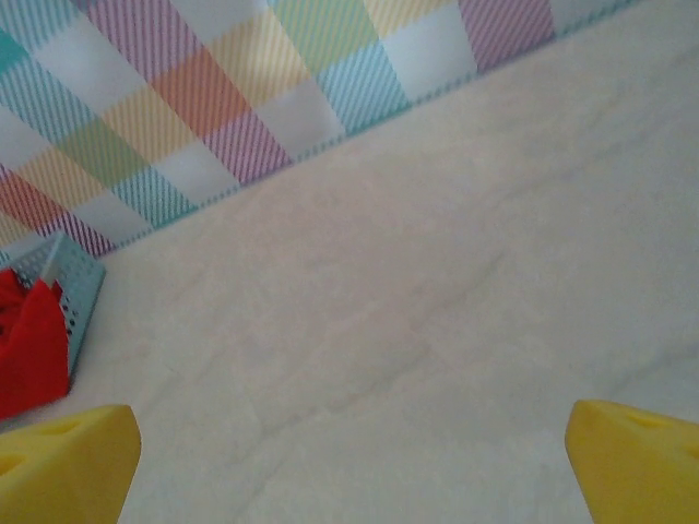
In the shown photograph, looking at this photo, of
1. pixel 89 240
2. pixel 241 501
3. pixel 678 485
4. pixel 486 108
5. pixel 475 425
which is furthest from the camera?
pixel 89 240

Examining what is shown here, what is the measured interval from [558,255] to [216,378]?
0.32 meters

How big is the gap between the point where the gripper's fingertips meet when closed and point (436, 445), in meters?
0.22

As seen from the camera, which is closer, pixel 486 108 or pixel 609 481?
pixel 609 481

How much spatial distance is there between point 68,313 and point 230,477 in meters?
0.37

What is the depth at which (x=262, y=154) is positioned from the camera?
58.5 centimetres

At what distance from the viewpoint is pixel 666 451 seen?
6.7cm

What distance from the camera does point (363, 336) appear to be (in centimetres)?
35.9

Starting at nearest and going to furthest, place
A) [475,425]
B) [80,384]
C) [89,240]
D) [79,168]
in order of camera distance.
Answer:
[475,425] → [80,384] → [79,168] → [89,240]

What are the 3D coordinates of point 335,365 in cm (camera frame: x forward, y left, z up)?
(35.6, 0.7, -8.4)

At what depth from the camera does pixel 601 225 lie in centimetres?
31.3

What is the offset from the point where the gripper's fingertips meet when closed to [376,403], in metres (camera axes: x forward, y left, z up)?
(0.227, -0.022, -0.069)

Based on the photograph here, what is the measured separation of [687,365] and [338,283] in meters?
0.26

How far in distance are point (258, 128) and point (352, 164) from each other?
0.472 ft

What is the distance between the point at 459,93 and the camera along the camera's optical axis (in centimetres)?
48.0

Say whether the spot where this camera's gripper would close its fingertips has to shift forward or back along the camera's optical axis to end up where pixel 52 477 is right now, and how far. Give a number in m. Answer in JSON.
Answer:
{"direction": "back", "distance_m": 0.024}

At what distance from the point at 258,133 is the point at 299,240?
184 millimetres

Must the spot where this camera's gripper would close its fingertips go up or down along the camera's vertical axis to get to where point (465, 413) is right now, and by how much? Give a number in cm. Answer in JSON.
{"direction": "down", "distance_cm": 6.5}

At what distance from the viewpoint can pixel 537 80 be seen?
16.98 inches

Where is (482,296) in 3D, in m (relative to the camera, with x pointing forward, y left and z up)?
(0.327, -0.105, -0.025)

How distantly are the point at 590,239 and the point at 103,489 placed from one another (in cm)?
32.7

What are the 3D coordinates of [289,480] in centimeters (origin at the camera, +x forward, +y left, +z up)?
(31.7, 4.0, -16.2)

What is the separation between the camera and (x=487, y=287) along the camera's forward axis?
32.9cm

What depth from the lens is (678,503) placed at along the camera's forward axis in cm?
6.4

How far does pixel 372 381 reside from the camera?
33.1 centimetres

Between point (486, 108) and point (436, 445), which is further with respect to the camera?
point (486, 108)
